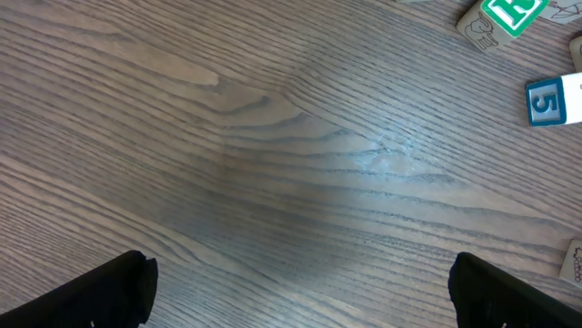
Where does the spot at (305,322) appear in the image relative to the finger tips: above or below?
Below.
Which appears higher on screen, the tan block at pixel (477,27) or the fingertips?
The tan block at pixel (477,27).
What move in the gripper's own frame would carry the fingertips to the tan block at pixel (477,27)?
Right: 12.2 centimeters, then up: 6.8 centimeters, then forward: 14.2 centimeters.
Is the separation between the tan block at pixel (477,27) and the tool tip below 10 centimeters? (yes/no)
No.
